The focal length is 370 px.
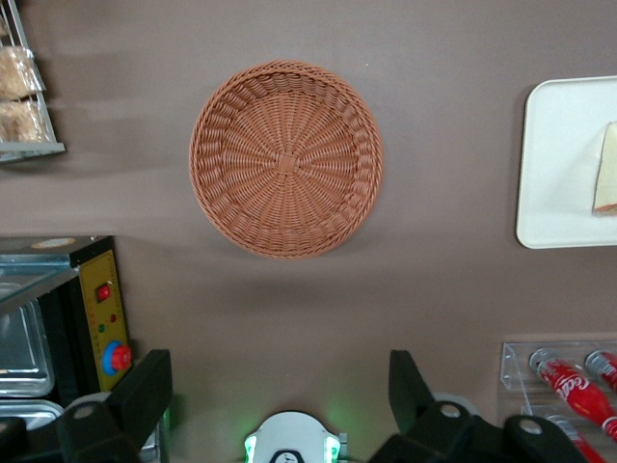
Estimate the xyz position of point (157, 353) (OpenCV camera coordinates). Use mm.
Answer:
(-58, 44, 140)

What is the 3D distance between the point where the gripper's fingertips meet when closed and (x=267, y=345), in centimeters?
56.0

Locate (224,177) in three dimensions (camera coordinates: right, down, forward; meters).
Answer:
(-0.142, -0.096, 0.611)

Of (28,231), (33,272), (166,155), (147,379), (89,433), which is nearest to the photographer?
(89,433)

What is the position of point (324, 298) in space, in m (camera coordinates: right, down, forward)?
(0.024, 0.111, 0.670)

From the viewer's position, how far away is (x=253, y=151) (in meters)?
0.60

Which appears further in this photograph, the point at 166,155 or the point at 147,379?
the point at 166,155

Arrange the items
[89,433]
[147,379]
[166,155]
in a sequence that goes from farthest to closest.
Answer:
[166,155], [147,379], [89,433]

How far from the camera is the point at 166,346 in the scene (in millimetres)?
706

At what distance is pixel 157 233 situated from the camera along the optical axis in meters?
0.65

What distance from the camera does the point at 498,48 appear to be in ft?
1.84

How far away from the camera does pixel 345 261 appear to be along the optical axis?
0.65 meters

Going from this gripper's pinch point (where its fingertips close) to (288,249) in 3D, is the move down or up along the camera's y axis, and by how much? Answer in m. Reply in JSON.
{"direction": "up", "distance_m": 0.032}

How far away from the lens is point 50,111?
60.5 centimetres

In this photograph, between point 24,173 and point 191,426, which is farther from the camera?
point 191,426

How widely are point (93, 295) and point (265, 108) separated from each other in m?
0.40

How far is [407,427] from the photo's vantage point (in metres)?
0.12

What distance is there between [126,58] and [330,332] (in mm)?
568

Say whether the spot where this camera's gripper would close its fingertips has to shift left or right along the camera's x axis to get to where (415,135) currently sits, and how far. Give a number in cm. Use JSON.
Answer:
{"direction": "right", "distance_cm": 17.9}

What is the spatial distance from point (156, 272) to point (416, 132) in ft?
1.66

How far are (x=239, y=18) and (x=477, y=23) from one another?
1.169 ft

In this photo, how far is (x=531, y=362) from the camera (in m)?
0.67

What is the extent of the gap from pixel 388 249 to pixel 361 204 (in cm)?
11.1

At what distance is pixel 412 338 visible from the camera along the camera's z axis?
0.68m

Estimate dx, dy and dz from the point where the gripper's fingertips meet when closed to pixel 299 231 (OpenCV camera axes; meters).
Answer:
(-0.007, -0.061, 0.454)

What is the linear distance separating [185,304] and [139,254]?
0.12 meters

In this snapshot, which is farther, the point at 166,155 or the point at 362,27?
the point at 166,155
